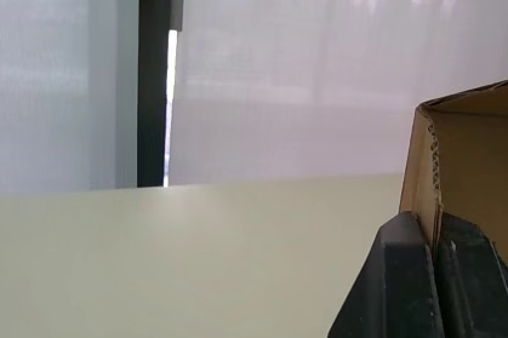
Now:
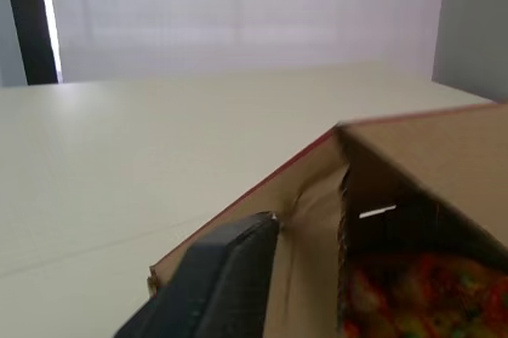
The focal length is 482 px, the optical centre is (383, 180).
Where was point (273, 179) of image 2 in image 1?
moved
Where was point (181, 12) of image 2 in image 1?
[281, 106]
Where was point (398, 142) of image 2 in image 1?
moved
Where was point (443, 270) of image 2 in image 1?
out of view
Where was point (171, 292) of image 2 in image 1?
on the gripper
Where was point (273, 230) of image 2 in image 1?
on the gripper
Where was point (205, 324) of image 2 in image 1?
on the gripper
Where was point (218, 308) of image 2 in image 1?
on the gripper
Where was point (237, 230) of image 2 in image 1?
on the gripper
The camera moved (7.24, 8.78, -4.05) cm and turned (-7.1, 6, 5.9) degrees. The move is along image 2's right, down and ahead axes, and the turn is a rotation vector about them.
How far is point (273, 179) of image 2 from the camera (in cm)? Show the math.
In image 1: it moved, so can't triangulate
Depth by eye ≈ 10.9 cm
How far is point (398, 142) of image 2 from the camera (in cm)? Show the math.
In image 1: it moved, so can't triangulate
Depth by eye ≈ 8.7 cm
